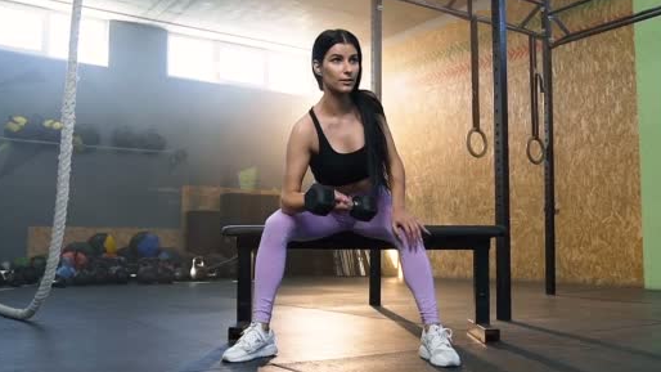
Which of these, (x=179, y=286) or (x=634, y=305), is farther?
(x=179, y=286)

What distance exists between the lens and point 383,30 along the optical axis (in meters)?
7.51

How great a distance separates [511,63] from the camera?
6014mm

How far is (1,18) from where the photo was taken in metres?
6.86

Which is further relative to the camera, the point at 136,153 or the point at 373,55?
the point at 136,153

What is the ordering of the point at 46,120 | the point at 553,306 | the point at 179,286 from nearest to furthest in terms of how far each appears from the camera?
the point at 553,306
the point at 179,286
the point at 46,120

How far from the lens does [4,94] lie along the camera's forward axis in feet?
22.2

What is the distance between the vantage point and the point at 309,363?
1737mm

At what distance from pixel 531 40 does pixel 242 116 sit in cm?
448

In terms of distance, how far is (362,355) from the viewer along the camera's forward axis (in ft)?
6.12

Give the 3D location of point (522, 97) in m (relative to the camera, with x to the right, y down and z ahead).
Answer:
(1.72, -0.79, 5.88)

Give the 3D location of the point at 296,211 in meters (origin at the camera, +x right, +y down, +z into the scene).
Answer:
(-0.09, 0.07, 1.81)

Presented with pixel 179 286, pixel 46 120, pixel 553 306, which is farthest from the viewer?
pixel 46 120

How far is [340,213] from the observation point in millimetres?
1789

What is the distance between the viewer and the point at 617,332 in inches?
92.9

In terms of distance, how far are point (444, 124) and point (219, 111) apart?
276 cm

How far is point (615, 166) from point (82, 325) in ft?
13.3

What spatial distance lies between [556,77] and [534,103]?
5.35 feet

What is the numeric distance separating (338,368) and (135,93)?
6295mm

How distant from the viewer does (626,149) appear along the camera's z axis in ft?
16.4

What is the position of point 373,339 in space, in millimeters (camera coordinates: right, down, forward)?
(146, 517, 2229)

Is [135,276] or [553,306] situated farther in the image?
[135,276]

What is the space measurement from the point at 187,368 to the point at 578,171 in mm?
4410
